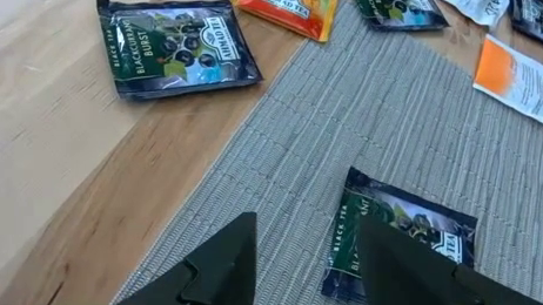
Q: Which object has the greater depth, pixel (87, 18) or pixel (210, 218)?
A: Pixel (87, 18).
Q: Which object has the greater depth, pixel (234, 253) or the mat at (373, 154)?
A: The mat at (373, 154).
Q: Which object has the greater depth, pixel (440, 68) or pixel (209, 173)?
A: Pixel (440, 68).
